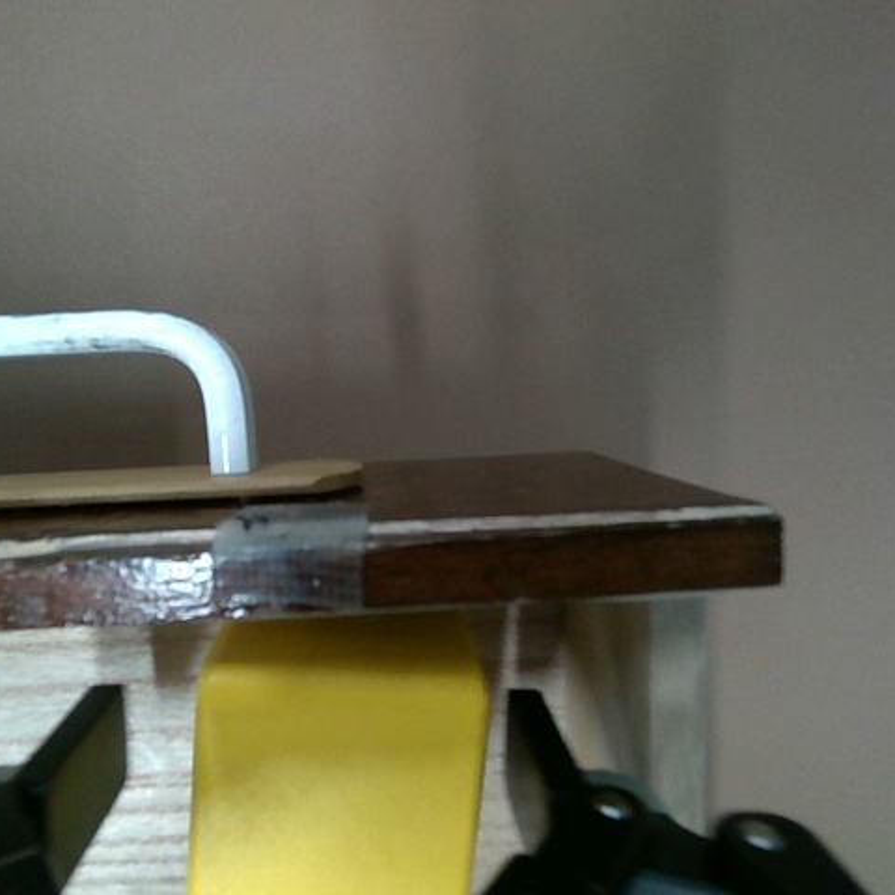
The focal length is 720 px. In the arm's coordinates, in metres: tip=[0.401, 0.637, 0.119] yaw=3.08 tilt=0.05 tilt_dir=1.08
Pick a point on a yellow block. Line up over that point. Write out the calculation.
Yellow block: pixel (342, 726)
Where the gripper would land: (322, 713)
Gap right in the picture ≈ 0.006 m
Gap up in the picture ≈ 0.018 m
Picture right, in the arm's axes = (cos(yaw), sin(yaw)) = (cos(3.08), sin(3.08)) = (-0.998, 0.062)
Picture up, in the arm's axes = (-sin(yaw), cos(yaw)) = (-0.062, -0.998)
Move = gap right · picture right + gap up · picture up = 0.006 · (-0.998, 0.062) + 0.018 · (-0.062, -0.998) = (-0.007, -0.018) m
Target = tip + move = (0.401, 0.637) + (-0.007, -0.018) = (0.394, 0.619) m
Length of the move = √((-0.007)² + (-0.018)²) = 0.019 m
Lined up to begin with (within 0.02 m)? 0.019 < 0.02, so yes
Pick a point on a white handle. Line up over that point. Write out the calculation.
White handle: pixel (94, 330)
Where the gripper would land: (322, 713)
Gap right in the picture ≈ -0.037 m
Gap up in the picture ≈ 0.086 m
Picture right, in the arm's axes = (cos(yaw), sin(yaw)) = (cos(3.08), sin(3.08)) = (-0.998, 0.062)
Picture up, in the arm's axes = (-sin(yaw), cos(yaw)) = (-0.062, -0.998)
Move = gap right · picture right + gap up · picture up = -0.037 · (-0.998, 0.062) + 0.086 · (-0.062, -0.998) = (0.032, -0.088) m
Target = tip + move = (0.401, 0.637) + (0.032, -0.088) = (0.433, 0.549) m
Length of the move = √(0.032² + (-0.088)²) = 0.094 m
Lined up to begin with (within 0.02 m)? 0.094 ≥ 0.02, so no
